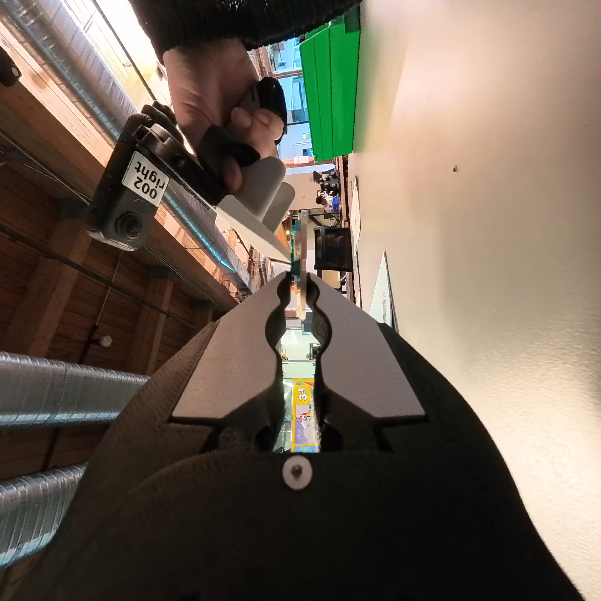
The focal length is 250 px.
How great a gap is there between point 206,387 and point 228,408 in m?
0.010

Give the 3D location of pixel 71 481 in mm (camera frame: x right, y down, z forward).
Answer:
(-1665, 1319, 1833)

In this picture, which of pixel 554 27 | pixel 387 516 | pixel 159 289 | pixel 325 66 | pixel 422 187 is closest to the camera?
pixel 387 516

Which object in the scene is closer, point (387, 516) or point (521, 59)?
point (387, 516)

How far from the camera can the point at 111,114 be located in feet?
6.983

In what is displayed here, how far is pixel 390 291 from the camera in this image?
0.268 meters

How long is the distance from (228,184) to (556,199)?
0.169 m

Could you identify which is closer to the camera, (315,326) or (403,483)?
(403,483)

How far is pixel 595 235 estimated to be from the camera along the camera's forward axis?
0.057 meters

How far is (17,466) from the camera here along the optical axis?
2093 millimetres

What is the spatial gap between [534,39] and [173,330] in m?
4.594

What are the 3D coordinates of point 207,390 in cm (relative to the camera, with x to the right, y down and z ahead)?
(-2.6, 2.5, 7.0)

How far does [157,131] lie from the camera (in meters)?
0.185

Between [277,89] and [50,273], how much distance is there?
2.971 meters

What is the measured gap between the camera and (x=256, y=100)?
20.2 cm

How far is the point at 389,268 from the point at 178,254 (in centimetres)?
363.3

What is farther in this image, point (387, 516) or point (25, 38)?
point (25, 38)

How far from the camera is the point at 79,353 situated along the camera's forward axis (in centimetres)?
262.1

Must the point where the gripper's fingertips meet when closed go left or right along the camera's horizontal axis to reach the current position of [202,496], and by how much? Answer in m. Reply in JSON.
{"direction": "left", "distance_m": 0.018}

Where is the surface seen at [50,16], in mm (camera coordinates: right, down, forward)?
(-1641, -1867, 1655)

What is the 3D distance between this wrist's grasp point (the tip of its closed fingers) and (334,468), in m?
0.113

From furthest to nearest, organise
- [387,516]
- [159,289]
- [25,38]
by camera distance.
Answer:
[159,289], [25,38], [387,516]

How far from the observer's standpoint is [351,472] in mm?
50

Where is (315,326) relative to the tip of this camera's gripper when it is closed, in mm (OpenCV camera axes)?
(6, 26, -42)

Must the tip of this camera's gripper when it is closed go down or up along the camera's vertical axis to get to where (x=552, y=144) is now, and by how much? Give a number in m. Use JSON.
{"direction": "up", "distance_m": 0.026}

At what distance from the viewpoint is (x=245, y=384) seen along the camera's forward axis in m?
0.072
